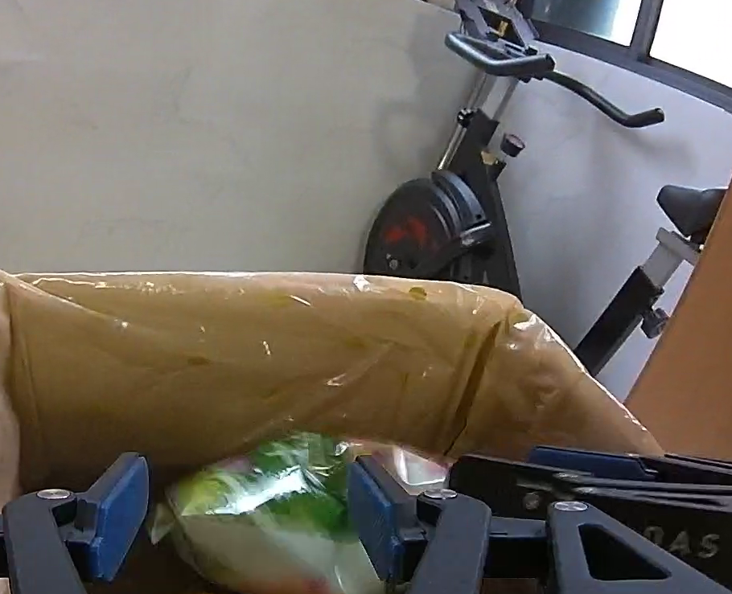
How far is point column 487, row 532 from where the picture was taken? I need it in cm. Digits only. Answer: 9.2
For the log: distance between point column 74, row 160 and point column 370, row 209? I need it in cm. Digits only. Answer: 82.9
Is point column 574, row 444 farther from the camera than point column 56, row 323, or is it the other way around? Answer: point column 574, row 444
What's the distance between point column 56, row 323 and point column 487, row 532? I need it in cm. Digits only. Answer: 20.9
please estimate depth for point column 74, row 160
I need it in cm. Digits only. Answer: 130.1
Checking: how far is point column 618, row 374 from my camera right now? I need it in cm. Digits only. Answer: 106.0
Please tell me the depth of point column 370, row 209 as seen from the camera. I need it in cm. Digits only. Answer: 172.5
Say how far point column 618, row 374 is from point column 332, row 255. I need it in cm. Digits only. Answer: 93.4
